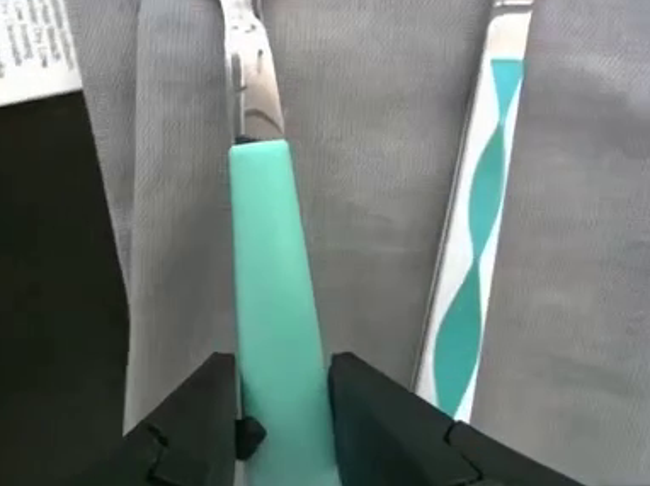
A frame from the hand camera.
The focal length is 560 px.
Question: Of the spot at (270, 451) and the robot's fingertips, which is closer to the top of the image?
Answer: The robot's fingertips.

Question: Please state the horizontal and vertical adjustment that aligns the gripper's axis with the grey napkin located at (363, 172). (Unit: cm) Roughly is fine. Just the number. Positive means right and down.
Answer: 1, -4

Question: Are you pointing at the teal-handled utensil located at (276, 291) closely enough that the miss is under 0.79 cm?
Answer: No.

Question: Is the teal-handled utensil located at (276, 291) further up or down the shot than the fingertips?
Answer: Up.

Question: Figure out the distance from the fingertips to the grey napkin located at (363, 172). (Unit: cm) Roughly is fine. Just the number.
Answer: 4

